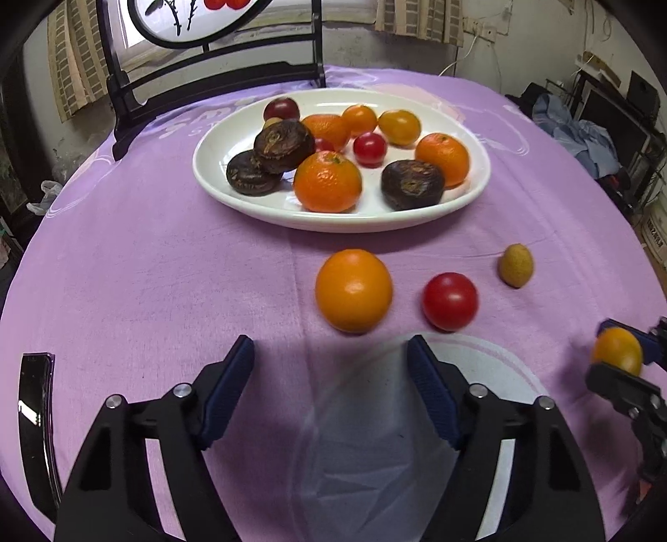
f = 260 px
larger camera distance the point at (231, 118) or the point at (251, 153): the point at (231, 118)
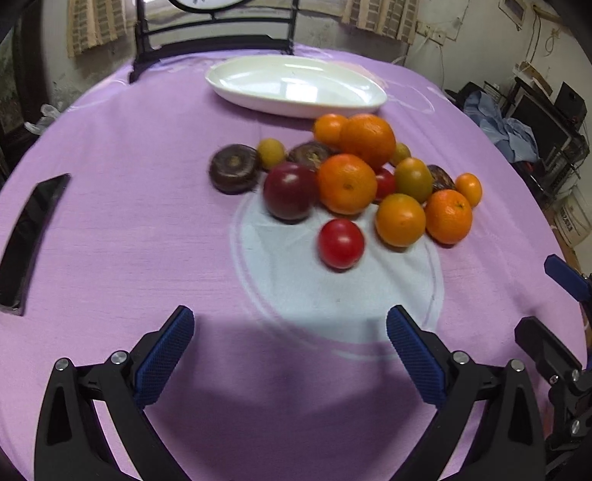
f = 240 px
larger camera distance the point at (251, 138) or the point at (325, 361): the point at (251, 138)
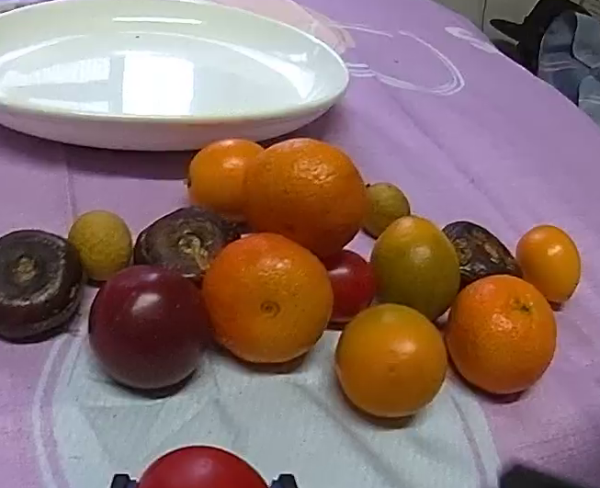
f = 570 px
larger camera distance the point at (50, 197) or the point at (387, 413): the point at (50, 197)
